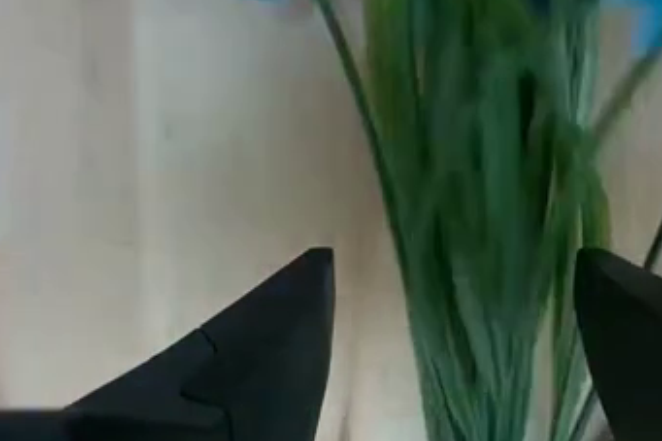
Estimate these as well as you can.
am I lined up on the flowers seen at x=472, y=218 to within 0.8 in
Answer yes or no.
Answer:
yes
